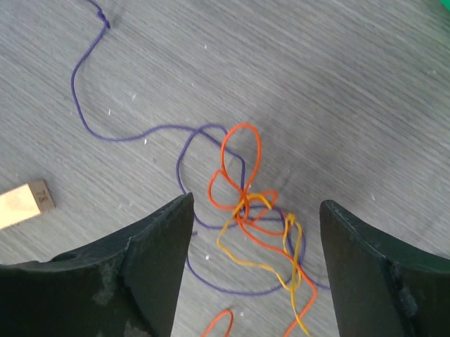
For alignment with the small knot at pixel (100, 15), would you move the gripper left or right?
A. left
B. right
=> A
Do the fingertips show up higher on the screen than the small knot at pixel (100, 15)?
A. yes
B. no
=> B
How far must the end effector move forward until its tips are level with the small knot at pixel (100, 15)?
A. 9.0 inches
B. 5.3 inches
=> B
